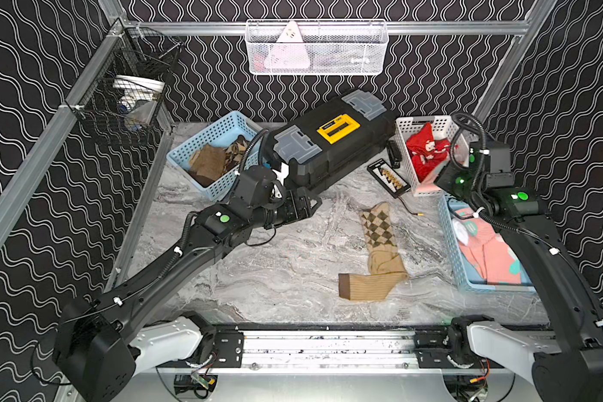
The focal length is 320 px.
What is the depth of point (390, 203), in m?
1.013
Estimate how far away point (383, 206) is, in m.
0.996
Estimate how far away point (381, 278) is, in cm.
85.8
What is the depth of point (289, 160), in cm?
89.9
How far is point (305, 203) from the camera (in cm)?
67.6
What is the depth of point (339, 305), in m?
0.827
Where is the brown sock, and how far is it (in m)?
(206, 166), 0.999 m
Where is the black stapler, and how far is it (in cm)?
(393, 153), 111.0 cm
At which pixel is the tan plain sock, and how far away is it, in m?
(387, 269), 0.876 m
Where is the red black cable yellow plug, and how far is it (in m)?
(416, 214), 0.985 m
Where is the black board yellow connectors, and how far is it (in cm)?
(387, 176), 105.9 cm
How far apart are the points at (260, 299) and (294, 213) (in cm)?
32.0
